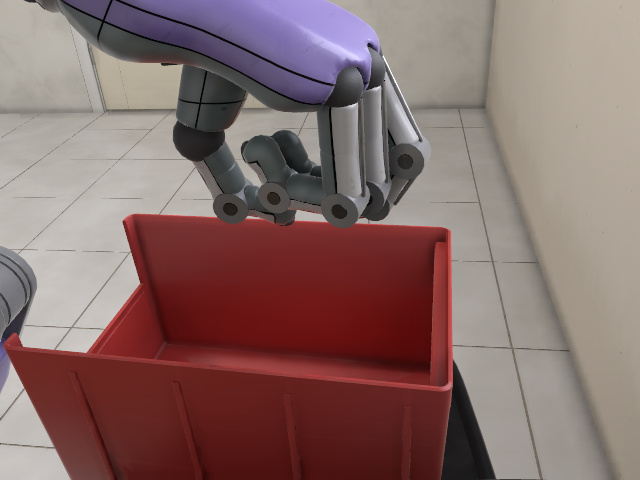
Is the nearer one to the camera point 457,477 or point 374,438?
point 374,438

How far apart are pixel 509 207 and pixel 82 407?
1.447m

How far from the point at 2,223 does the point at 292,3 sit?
1743mm

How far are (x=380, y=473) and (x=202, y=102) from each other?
0.677ft

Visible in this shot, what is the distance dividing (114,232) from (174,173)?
0.394m

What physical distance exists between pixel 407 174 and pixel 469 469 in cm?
22.8

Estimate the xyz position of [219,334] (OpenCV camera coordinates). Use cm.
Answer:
(-8.2, 7.7, 46.8)

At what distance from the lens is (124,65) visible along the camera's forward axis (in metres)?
2.432

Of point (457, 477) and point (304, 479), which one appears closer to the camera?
point (304, 479)

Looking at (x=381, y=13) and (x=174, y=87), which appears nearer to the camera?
(x=381, y=13)

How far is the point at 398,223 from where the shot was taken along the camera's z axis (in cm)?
154.8

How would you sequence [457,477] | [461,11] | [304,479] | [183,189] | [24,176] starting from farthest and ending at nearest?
[461,11] → [24,176] → [183,189] → [457,477] → [304,479]

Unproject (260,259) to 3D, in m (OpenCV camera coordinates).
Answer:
(-0.044, 0.014, 0.423)

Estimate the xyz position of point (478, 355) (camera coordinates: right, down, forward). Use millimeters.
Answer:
(304, 221, 1096)

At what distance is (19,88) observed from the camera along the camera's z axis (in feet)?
8.314

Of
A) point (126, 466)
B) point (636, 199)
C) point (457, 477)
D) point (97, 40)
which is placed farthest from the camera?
point (636, 199)

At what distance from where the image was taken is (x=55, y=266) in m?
1.457

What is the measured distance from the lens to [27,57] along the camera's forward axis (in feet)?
8.051

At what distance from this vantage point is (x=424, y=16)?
2.159 metres

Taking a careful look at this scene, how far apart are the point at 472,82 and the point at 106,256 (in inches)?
60.76

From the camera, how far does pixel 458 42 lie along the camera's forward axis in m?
2.190

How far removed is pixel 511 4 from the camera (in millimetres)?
1781

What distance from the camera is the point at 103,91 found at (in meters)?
2.506
